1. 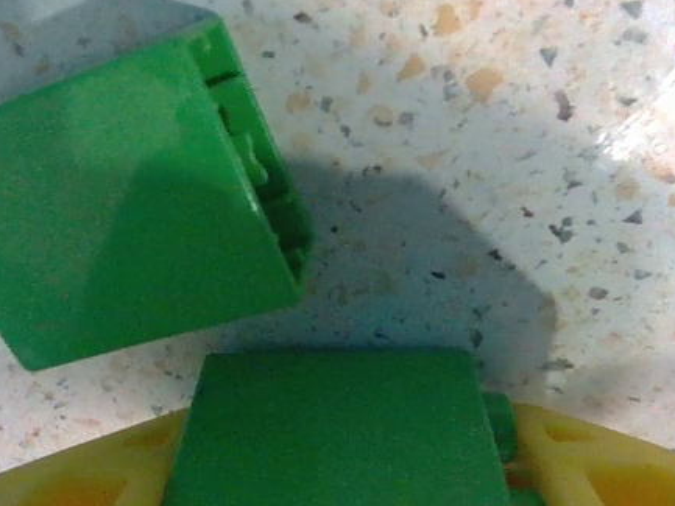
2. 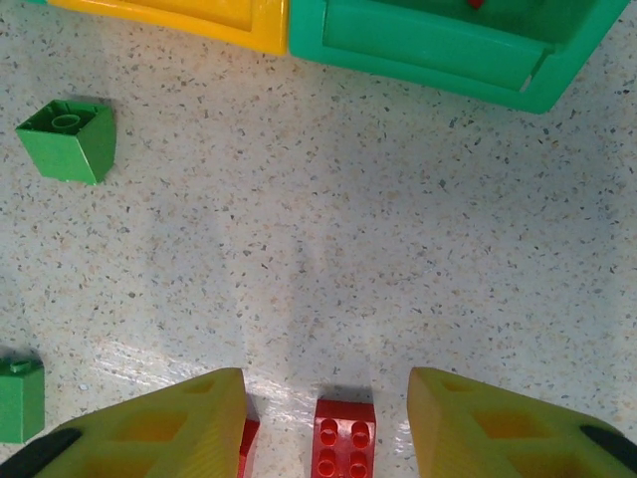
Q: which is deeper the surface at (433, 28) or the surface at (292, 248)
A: The surface at (292, 248)
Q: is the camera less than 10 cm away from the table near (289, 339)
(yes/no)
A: No
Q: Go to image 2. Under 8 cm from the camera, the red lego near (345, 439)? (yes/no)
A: No
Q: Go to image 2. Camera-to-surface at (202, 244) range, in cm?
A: Roughly 21.5 cm
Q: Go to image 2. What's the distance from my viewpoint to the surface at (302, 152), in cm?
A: Roughly 20.8 cm
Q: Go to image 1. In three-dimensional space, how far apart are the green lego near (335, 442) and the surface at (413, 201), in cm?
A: Roughly 3.2 cm
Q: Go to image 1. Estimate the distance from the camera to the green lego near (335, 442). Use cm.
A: Roughly 7.7 cm
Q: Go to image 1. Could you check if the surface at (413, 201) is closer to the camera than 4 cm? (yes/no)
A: No
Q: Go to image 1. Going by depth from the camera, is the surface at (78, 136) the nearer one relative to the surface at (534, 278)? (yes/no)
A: Yes
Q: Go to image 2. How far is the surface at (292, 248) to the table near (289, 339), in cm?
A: Roughly 5.0 cm
